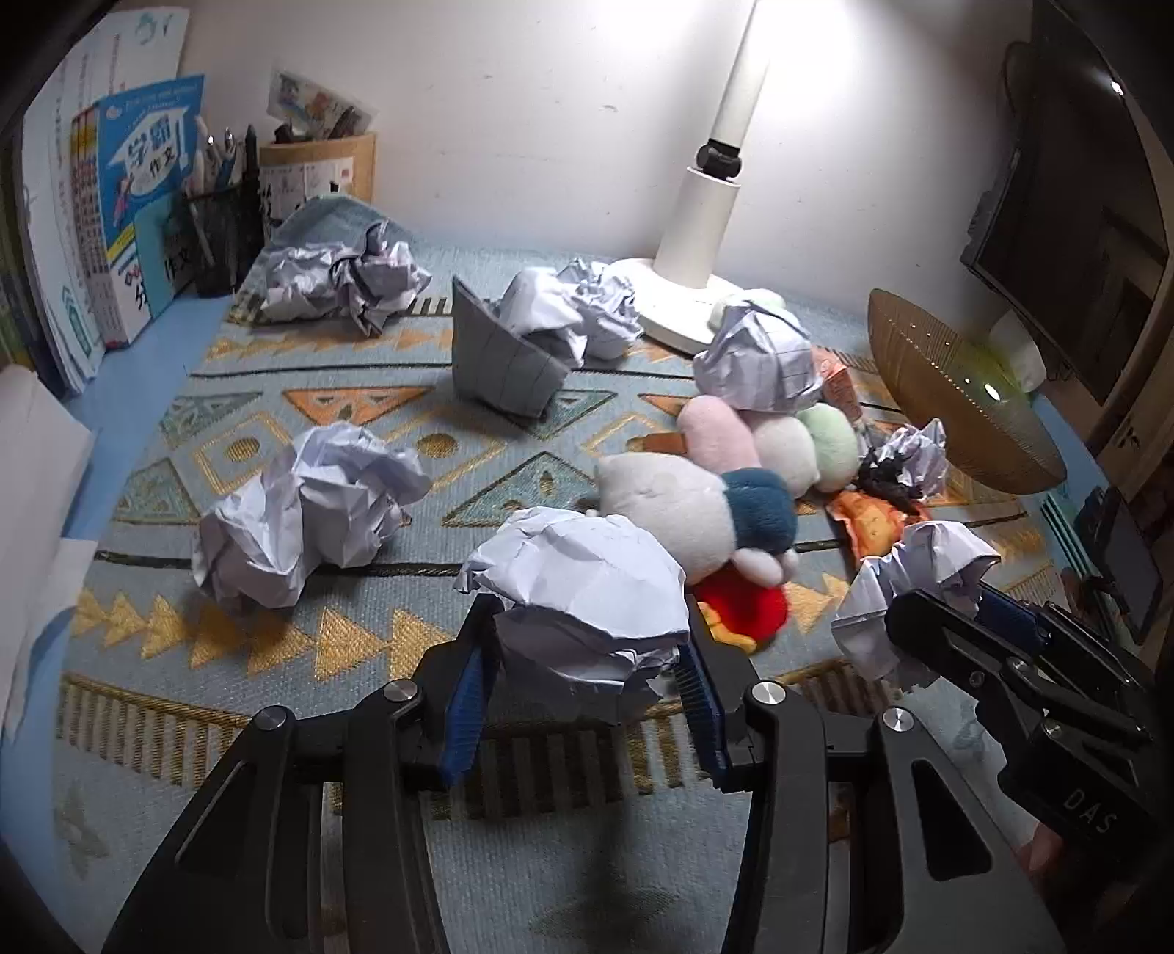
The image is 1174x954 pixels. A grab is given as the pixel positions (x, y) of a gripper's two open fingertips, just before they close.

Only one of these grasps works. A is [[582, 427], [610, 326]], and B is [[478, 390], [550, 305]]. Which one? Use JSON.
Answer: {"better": "B", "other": "slips"}

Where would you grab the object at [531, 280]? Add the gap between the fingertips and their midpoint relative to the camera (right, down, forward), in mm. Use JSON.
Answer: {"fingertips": [[436, 328], [596, 360]], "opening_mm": 78, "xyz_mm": [-31, -69, 201]}

